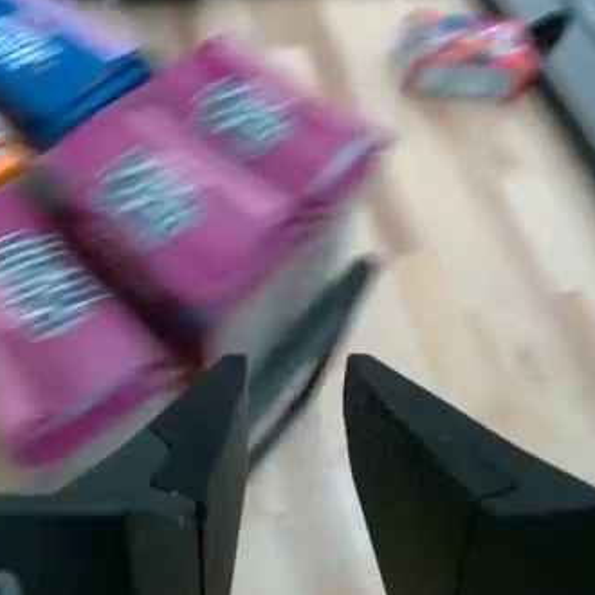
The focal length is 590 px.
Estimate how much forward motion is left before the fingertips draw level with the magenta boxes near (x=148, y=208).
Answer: 0.061 m
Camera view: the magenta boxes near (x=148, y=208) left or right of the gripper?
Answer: left
